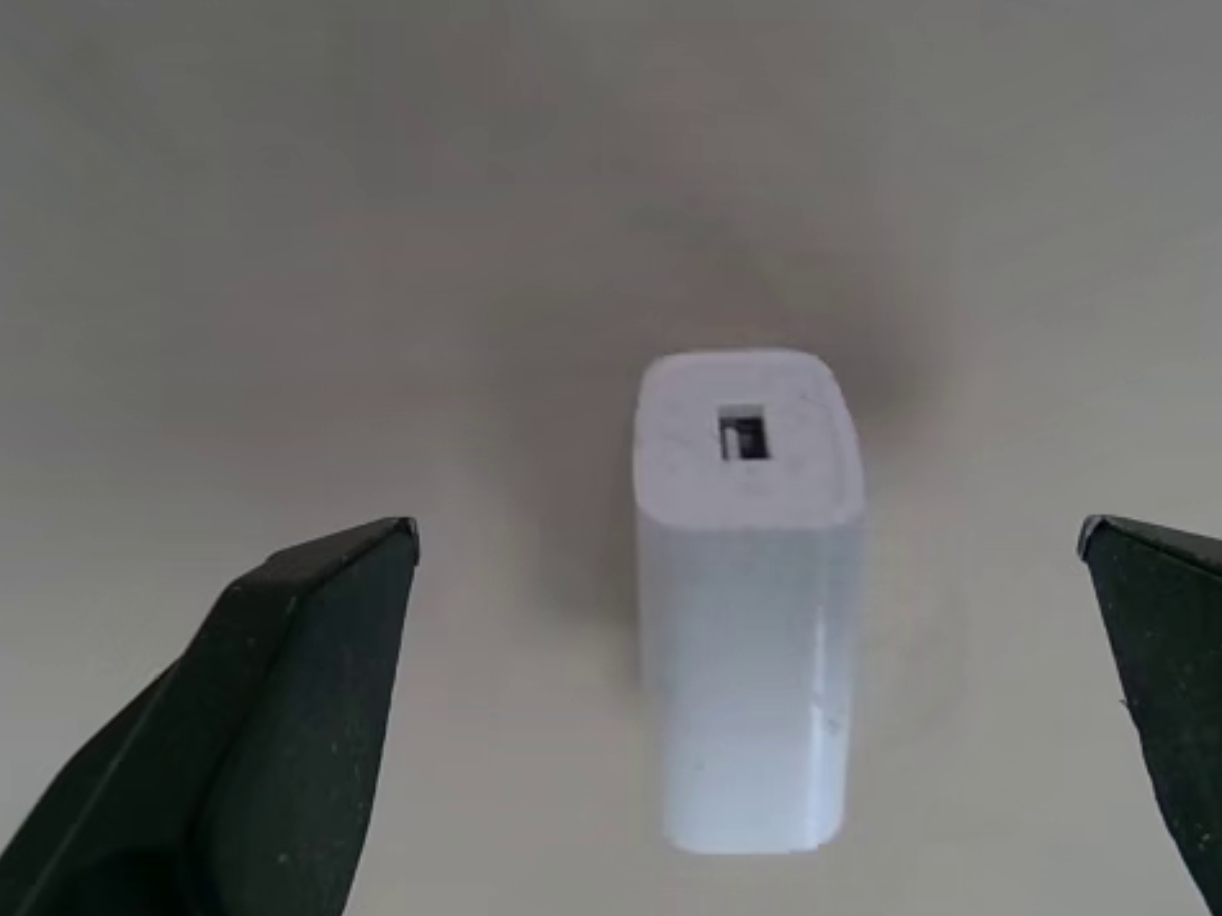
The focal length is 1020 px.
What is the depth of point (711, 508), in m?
0.098
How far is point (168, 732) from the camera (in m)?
0.063
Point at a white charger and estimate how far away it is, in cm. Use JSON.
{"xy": [747, 472], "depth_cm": 10.1}
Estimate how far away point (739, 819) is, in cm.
11.5
